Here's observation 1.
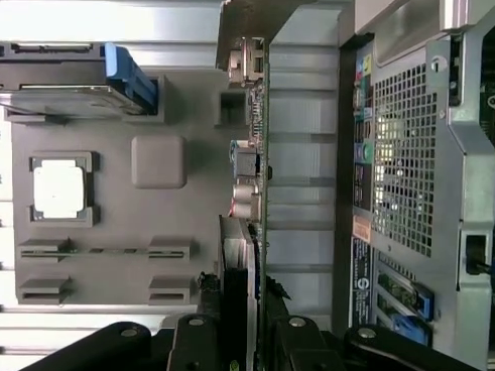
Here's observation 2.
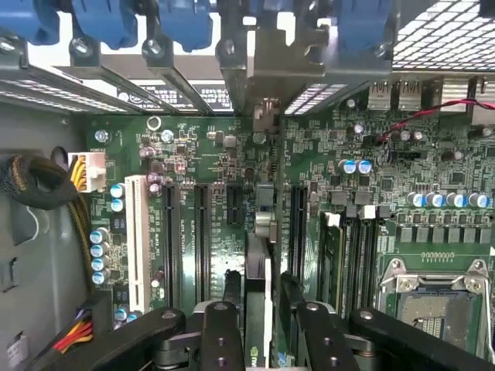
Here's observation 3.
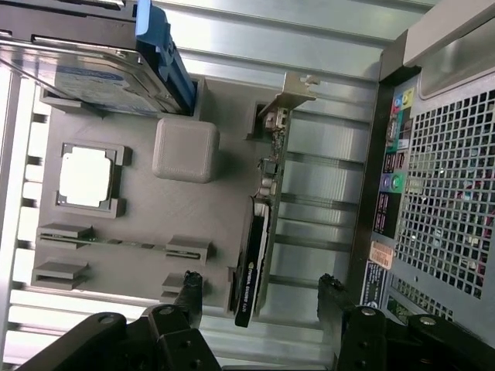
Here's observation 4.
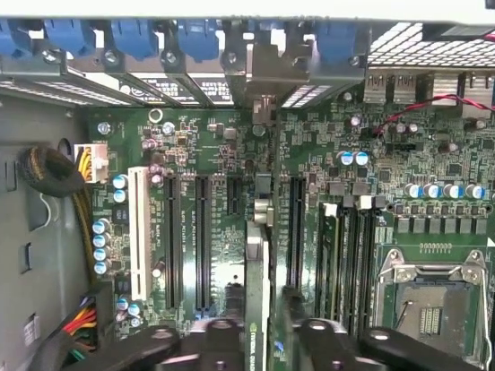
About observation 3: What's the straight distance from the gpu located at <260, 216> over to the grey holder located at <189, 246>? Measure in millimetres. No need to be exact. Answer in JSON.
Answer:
{"result_mm": 90}
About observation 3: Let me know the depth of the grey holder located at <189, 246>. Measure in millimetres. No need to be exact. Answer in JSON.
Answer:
{"result_mm": 268}
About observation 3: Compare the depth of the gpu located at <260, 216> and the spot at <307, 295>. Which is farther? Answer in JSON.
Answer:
{"result": "spot at <307, 295>"}
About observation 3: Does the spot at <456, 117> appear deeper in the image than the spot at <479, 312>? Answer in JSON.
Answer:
{"result": true}
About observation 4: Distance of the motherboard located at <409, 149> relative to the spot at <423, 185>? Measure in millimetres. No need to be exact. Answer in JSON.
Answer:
{"result_mm": 30}
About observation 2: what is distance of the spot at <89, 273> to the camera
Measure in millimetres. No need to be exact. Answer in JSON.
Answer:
{"result_mm": 201}
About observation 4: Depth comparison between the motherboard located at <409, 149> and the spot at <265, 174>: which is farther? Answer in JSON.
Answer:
{"result": "motherboard located at <409, 149>"}
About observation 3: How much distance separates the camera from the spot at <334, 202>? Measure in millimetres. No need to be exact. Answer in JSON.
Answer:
{"result_mm": 293}
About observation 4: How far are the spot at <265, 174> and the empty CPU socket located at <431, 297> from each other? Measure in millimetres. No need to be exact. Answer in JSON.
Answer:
{"result_mm": 161}
